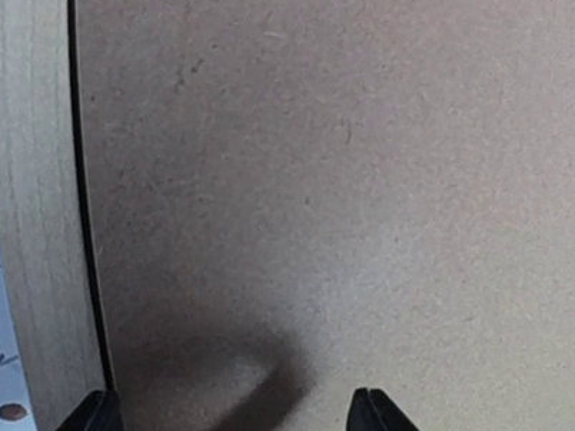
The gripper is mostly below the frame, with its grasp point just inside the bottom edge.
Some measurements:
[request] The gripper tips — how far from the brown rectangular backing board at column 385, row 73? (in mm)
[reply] Close to 93 mm.
